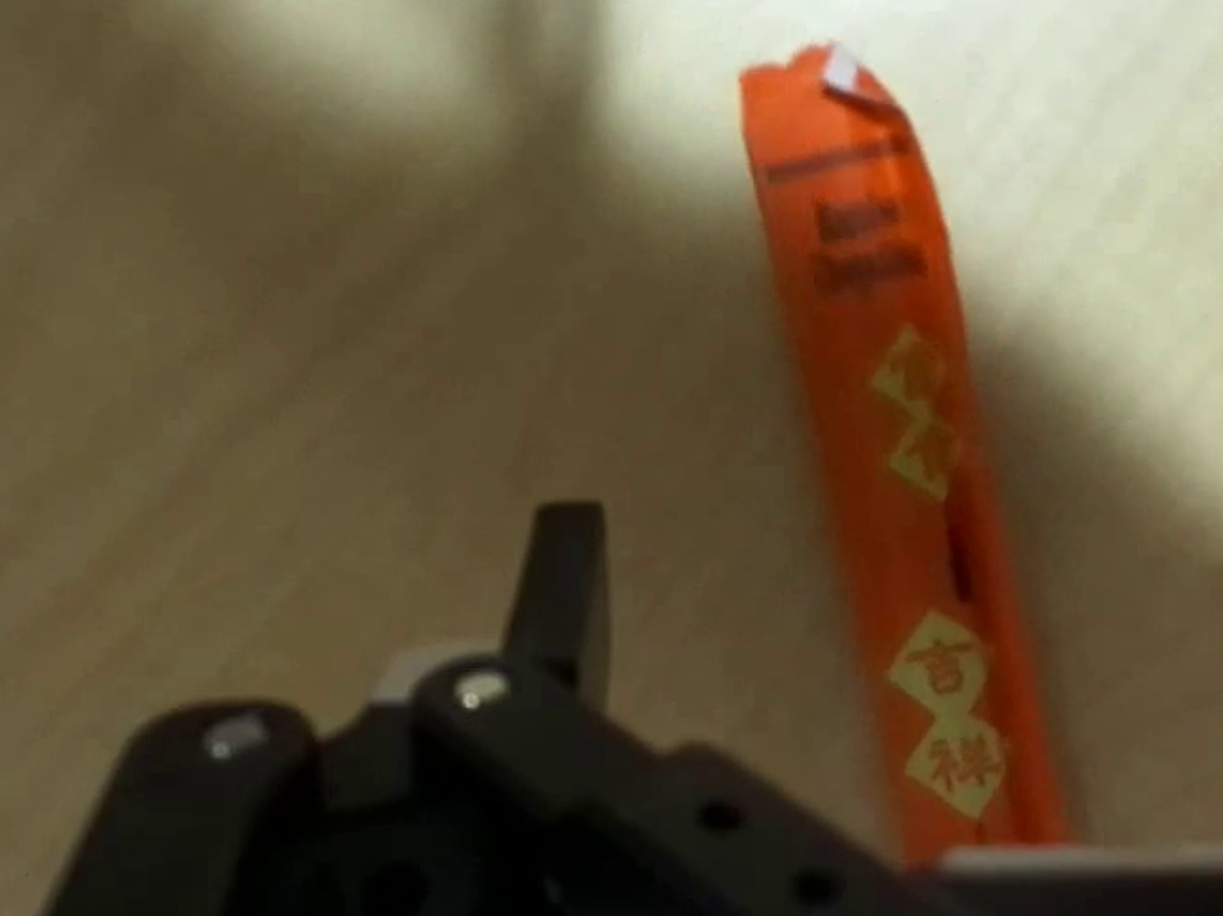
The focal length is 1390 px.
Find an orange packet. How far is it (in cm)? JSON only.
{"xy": [837, 161], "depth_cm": 20.4}
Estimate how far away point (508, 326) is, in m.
0.214
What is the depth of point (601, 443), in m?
0.217
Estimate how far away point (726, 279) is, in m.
0.211
